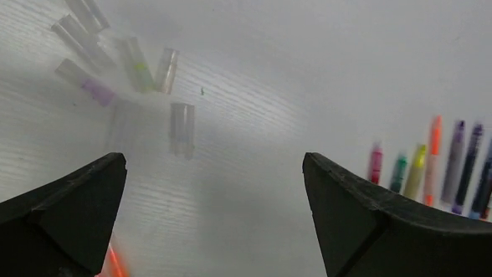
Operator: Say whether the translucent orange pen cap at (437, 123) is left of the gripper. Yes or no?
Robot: No.
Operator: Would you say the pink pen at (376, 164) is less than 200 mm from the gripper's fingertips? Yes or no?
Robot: No.
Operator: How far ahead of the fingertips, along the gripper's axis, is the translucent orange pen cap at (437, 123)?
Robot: Approximately 148 mm.
